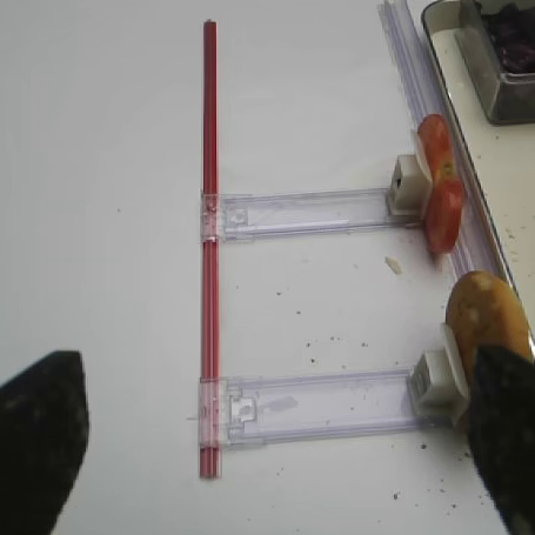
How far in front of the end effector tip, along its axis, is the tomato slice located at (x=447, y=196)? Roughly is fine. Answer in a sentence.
The forward distance from the fingertips along the approach axis to the tomato slice located at (x=447, y=196) is 23 centimeters.
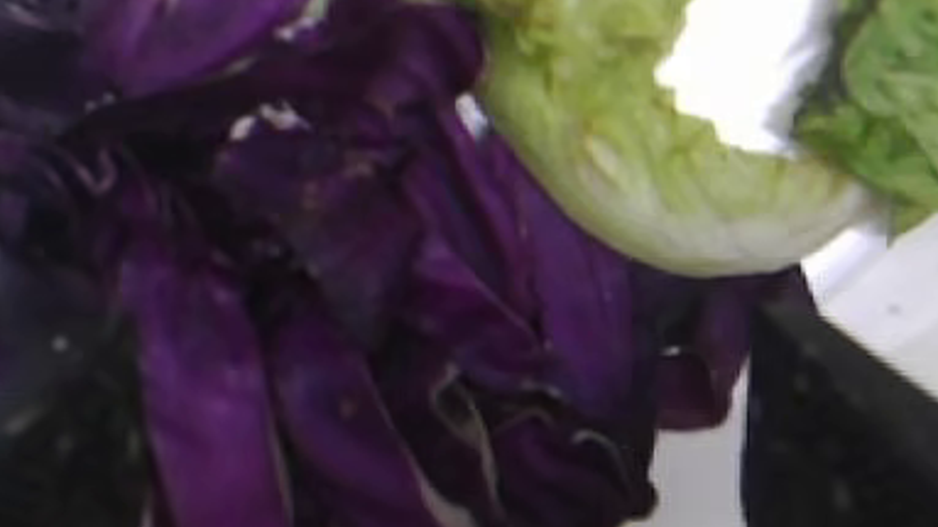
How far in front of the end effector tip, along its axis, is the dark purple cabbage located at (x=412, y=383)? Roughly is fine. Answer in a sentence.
The forward distance from the fingertips along the approach axis to the dark purple cabbage located at (x=412, y=383) is 5 centimeters.
